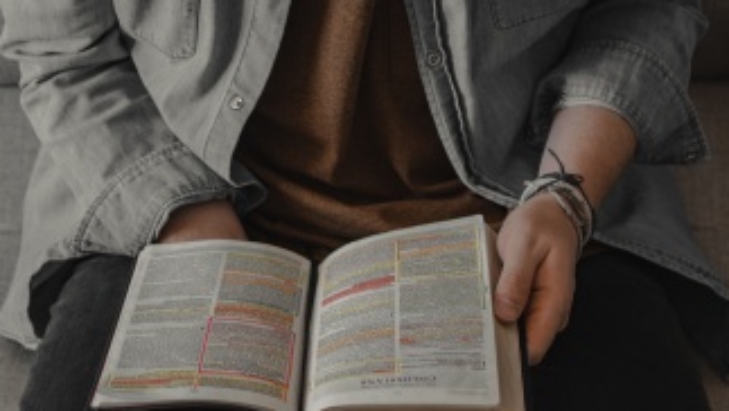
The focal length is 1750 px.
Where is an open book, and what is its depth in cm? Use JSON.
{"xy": [321, 335], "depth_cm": 115.6}
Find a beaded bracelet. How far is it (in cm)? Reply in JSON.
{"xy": [565, 199], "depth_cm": 121.3}
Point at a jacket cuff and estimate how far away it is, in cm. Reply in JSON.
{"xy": [154, 199], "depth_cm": 125.4}
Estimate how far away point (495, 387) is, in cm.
108.9
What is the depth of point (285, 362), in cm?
114.9
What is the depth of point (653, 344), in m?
1.224
